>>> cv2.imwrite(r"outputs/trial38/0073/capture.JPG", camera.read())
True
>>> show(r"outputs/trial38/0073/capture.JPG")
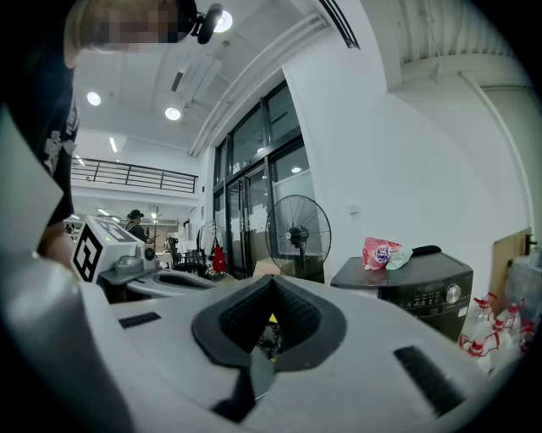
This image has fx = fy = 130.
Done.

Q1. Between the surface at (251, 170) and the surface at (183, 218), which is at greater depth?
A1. The surface at (183, 218).

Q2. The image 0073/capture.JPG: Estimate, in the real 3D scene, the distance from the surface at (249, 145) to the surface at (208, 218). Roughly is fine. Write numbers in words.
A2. Two hundred forty-five centimetres.

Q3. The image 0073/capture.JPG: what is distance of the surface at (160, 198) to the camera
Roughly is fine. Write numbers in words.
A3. Three hundred fifty-three centimetres.

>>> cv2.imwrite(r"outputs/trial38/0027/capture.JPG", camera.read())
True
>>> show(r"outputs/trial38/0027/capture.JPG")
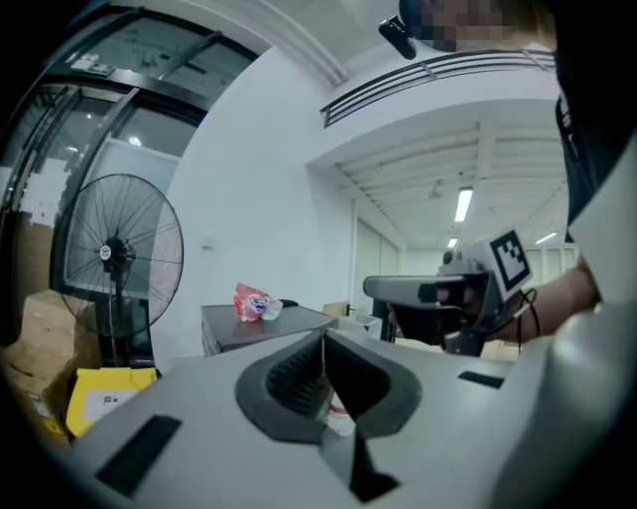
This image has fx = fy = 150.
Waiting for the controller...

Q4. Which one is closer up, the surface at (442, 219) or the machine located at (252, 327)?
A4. The machine located at (252, 327).

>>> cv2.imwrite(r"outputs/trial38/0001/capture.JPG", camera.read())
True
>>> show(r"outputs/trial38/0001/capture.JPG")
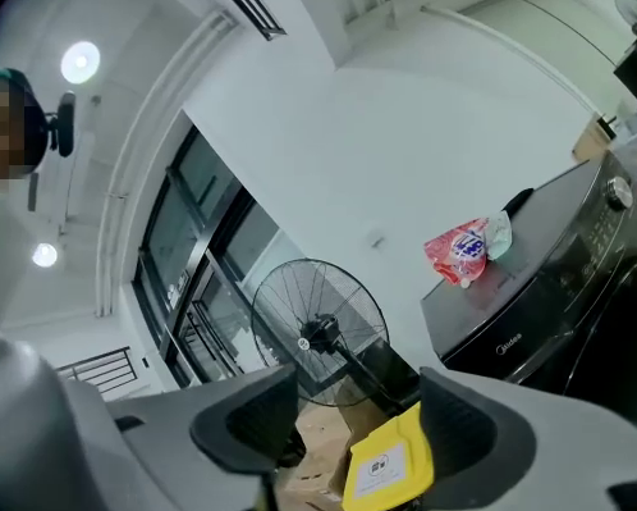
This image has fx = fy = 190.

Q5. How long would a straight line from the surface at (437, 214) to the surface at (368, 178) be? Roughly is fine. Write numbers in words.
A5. Forty-six centimetres.

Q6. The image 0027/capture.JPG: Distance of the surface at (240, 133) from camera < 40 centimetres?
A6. No.

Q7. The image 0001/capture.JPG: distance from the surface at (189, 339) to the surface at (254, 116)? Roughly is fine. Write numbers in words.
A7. Two hundred eighty-two centimetres.

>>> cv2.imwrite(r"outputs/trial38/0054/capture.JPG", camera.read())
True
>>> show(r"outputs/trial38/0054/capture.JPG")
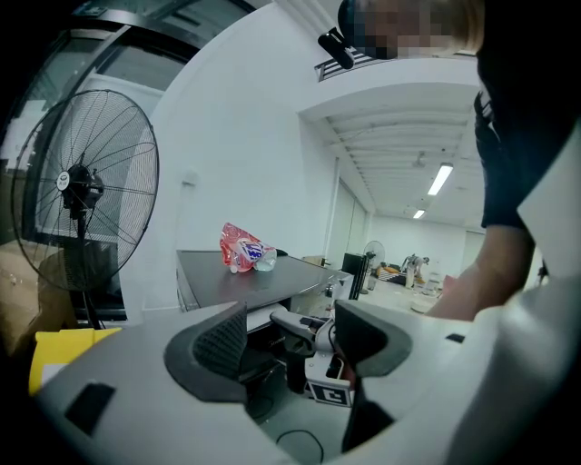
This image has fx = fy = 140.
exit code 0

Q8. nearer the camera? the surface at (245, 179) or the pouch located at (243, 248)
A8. The pouch located at (243, 248).

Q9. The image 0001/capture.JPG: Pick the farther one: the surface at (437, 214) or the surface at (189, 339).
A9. The surface at (189, 339).

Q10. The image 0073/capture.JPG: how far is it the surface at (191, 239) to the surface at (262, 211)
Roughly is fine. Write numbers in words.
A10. Three hundred eleven centimetres.

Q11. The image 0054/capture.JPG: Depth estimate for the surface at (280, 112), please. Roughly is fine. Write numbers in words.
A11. One hundred thirteen centimetres.

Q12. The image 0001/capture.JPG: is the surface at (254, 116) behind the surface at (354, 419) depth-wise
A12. Yes.

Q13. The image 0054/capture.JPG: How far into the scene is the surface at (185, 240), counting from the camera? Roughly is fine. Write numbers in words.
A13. Seventy-six centimetres.

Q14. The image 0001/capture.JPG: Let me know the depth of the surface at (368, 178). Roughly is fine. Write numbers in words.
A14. One hundred ten centimetres.

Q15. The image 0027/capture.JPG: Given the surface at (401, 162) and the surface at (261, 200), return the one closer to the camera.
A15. The surface at (261, 200).

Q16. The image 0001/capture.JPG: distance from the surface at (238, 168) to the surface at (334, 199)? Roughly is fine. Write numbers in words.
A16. Ninety-five centimetres.

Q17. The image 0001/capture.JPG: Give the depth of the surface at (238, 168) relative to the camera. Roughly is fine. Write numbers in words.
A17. One hundred fifty-seven centimetres.

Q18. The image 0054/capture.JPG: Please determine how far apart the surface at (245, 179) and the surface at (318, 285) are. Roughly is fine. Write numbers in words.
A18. Ninety-five centimetres.

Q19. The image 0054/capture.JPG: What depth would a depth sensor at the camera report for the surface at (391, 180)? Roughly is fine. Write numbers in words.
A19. Two hundred sixty-six centimetres.

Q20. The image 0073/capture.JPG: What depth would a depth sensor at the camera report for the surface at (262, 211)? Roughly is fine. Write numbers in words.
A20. Two hundred forty-five centimetres.

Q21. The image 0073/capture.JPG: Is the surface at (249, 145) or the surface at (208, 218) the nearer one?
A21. The surface at (249, 145).

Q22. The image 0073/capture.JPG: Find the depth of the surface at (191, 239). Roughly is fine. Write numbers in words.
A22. Three hundred ninety-two centimetres.

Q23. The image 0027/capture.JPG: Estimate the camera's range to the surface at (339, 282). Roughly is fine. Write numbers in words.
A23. Two hundred fifteen centimetres.

